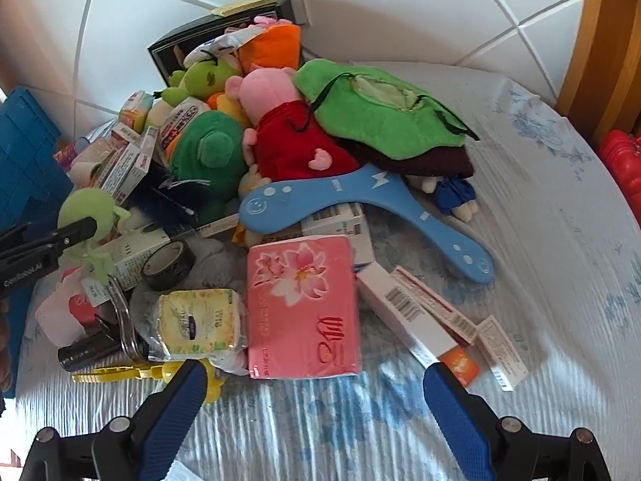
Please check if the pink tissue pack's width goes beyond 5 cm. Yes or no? Yes.
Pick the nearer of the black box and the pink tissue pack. The pink tissue pack.
